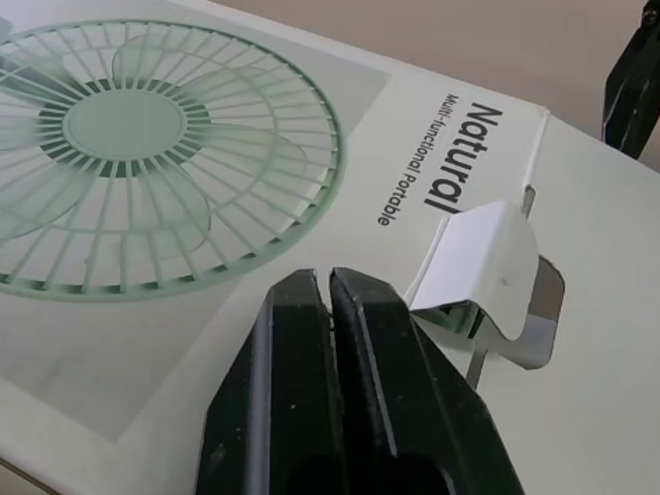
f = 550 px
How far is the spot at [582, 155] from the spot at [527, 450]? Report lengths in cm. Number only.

9.9

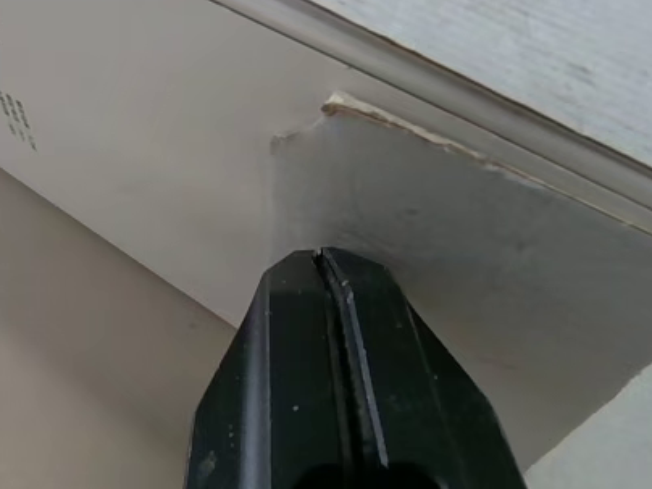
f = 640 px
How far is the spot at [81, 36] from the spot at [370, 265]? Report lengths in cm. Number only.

6.3

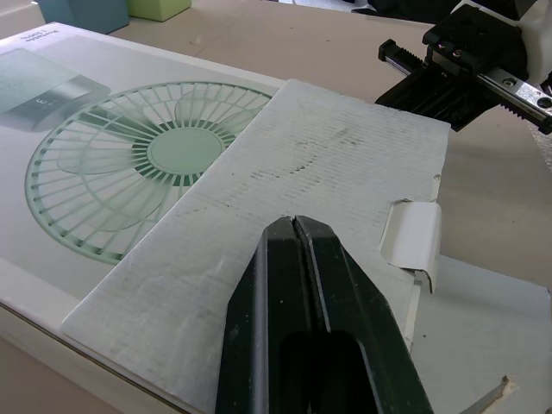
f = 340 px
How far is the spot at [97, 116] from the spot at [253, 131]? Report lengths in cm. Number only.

6.7

